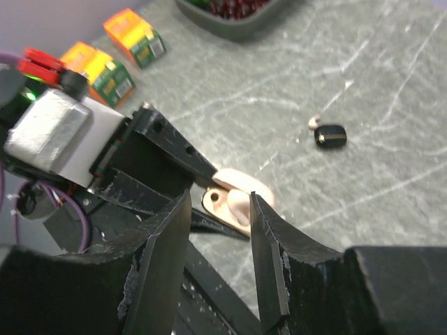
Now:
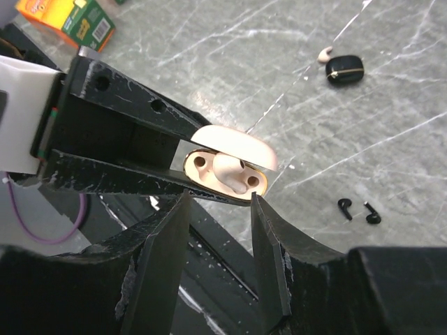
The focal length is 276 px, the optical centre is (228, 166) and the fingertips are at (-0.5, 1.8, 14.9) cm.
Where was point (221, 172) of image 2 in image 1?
[233, 203]
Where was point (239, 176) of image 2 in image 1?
[245, 210]
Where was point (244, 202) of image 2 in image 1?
[245, 236]
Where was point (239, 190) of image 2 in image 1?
[244, 222]
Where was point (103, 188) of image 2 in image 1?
[139, 205]
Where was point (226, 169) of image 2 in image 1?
[237, 202]
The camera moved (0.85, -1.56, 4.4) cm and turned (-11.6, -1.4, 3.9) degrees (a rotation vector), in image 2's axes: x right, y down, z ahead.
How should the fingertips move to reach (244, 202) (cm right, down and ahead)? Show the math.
In image 1: (245, 236)
Lens distortion: small
With the camera's turn undone = (245, 236) rotated by (11.6, 1.4, -3.9) degrees = (254, 177)
Parallax in y = 177 − 202 = -25 px
Pixels from centre = 177 − 166 = 11 px
Depth = (focal length × move down − pixels from centre × move ahead) ÷ parallax = (276 × (-1.56) − 11 × 4.4) ÷ (-25) = (-430.56 − 48.4) ÷ (-25) = -478.96 ÷ (-25) = 19.2 cm
Right of the camera = (x − centre x) × depth ÷ focal length = (244 − 228) × 19.2 ÷ 276 = 1.1 cm
Down from the camera = (y − centre y) × depth ÷ focal length = (202 − 166) × 19.2 ÷ 276 = 2.5 cm
From the fingertips = (right, down, depth) − fingertips = (1.1, 2.5, 19.2) − (-0.5, 1.8, 14.9) = (1.6, 0.7, 4.3) cm
Would the fingertips close on that exact spot? no
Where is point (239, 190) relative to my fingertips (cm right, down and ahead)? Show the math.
In image 1: (244, 222)
Lens distortion: small
With the camera's turn undone = (244, 222) rotated by (11.6, 1.4, -3.9) degrees = (252, 164)
Parallax in y = 164 − 190 = -26 px
Pixels from centre = 164 − 166 = -2 px
Depth = (focal length × move down − pixels from centre × move ahead) ÷ parallax = (276 × (-1.56) − (-2) × 4.4) ÷ (-26) = (-430.56 − (-8.8)) ÷ (-26) = -421.76 ÷ (-26) = 16.2 cm
Right of the camera = (x − centre x) × depth ÷ focal length = (239 − 228) × 16.2 ÷ 276 = 0.6 cm
Down from the camera = (y − centre y) × depth ÷ focal length = (190 − 166) × 16.2 ÷ 276 = 1.4 cm
From the fingertips = (right, down, depth) − fingertips = (0.6, 1.4, 16.2) − (-0.5, 1.8, 14.9) = (1.1, -0.4, 1.3) cm
Would the fingertips close on that exact spot? maybe
